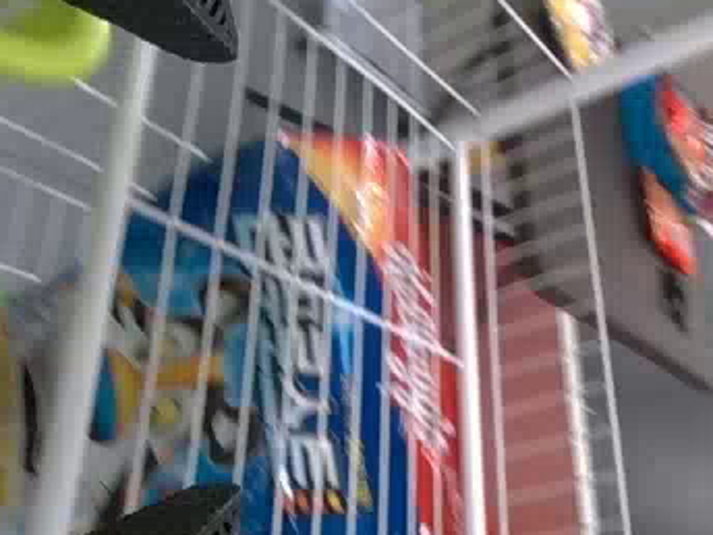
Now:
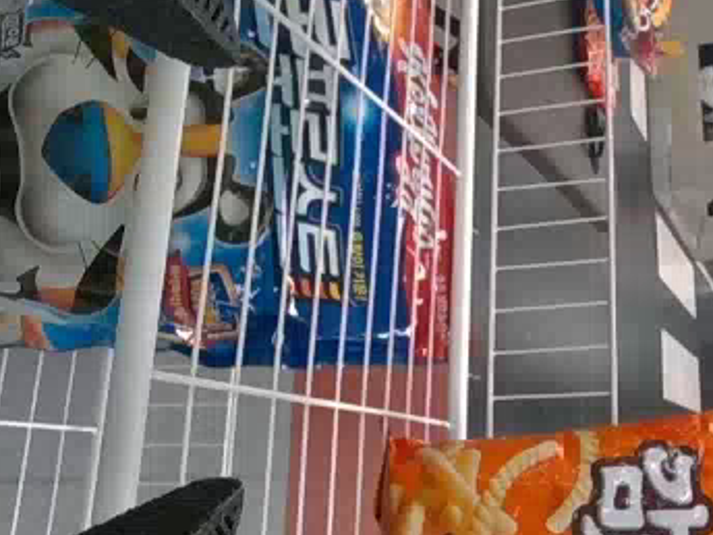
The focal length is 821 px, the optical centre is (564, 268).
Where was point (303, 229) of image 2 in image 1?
[297, 442]
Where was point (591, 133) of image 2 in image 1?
[672, 297]
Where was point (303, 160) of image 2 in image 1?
[292, 374]
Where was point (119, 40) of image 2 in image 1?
[127, 293]
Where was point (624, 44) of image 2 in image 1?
[691, 204]
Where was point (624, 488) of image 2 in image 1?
out of view
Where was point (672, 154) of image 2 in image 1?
out of view
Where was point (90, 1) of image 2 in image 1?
on the gripper
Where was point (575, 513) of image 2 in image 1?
out of view
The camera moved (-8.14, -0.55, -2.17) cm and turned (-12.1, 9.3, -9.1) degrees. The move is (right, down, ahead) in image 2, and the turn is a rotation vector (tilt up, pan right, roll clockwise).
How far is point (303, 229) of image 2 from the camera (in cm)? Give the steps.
In image 1: (297, 442)
Lens distortion: small
Corrected for the turn = (297, 442) rotated by (12.1, -9.3, 9.1) degrees = (134, 215)
Parallax in x = 134 − 303 = -169 px
Pixels from centre = 134 − 564 = -430 px
Depth = (focal length × move right − pixels from centre × move ahead) ÷ parallax = (821 × (-8.14) − (-430) × (-2.17)) ÷ (-169) = (-6682.94 − 933.1) ÷ (-169) = -7616.04 ÷ (-169) = 45.1 cm
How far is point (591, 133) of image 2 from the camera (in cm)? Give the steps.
In image 1: (672, 297)
Lens distortion: small
Corrected for the turn = (672, 297) rotated by (12.1, -9.3, 9.1) degrees = (547, 129)
Parallax in x = 547 − 591 = -44 px
Pixels from centre = 547 − 564 = -17 px
Depth = (focal length × move right − pixels from centre × move ahead) ÷ parallax = (821 × (-8.14) − (-17) × (-2.17)) ÷ (-44) = (-6682.94 − 36.89) ÷ (-44) = -6719.83 ÷ (-44) = 152.7 cm
